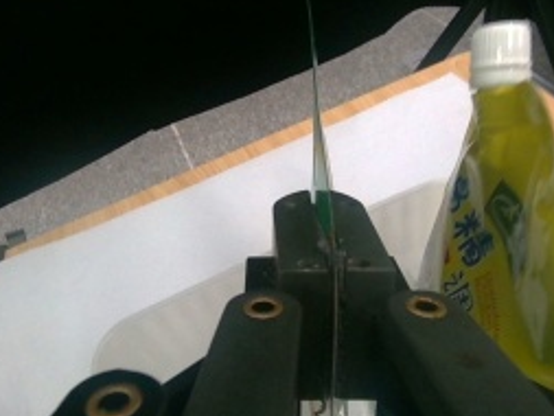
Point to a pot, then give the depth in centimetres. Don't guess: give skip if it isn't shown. skip
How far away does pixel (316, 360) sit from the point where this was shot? 8.3 cm
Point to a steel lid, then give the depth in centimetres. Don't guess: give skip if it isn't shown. skip
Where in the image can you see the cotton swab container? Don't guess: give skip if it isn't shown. skip
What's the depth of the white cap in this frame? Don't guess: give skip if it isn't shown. 16.0 cm
